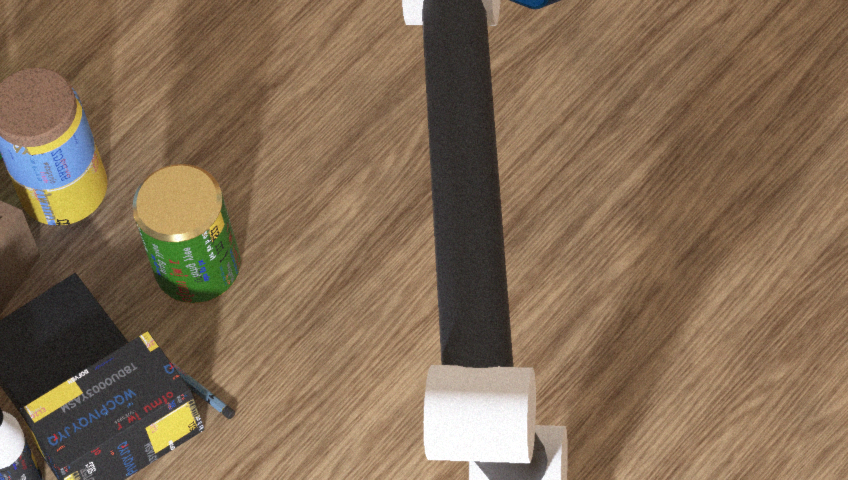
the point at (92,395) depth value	250 centimeters
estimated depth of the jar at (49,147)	256 centimeters
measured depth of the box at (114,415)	248 centimeters
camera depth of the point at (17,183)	262 centimeters
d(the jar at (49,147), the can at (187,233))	14 centimeters
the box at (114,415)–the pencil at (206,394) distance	10 centimeters
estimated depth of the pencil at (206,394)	256 centimeters
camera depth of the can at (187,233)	252 centimeters
